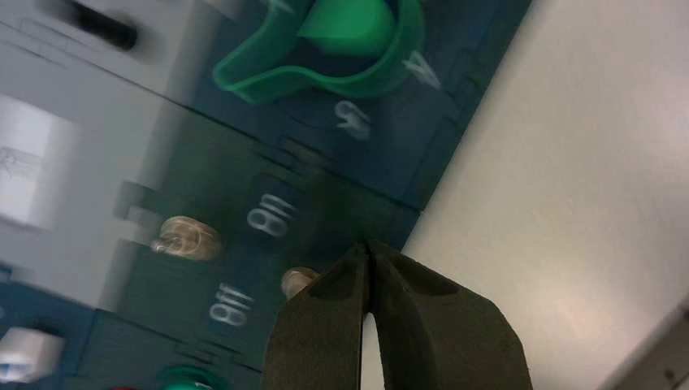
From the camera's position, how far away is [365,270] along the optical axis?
0.374ft

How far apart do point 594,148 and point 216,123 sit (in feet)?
0.76

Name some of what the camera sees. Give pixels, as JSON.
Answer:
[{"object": "bottom switch", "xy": [297, 281]}]

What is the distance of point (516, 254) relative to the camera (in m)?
0.25

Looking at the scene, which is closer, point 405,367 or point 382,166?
point 405,367

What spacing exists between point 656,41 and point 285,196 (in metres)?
0.24

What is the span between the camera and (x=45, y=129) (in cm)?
13.7

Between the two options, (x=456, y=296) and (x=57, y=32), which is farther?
(x=57, y=32)

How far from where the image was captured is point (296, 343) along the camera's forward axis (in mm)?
70

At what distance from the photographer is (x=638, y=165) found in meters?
0.23

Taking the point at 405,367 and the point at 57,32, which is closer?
the point at 405,367

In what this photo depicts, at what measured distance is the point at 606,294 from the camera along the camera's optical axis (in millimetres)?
256

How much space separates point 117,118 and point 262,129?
0.06m

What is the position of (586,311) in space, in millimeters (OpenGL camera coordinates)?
(180, -85, -259)

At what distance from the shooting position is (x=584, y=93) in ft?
0.72

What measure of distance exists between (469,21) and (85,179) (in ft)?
0.53

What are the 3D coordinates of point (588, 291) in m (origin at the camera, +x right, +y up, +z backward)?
(0.179, -0.069, -0.255)

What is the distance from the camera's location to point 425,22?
12.8 cm
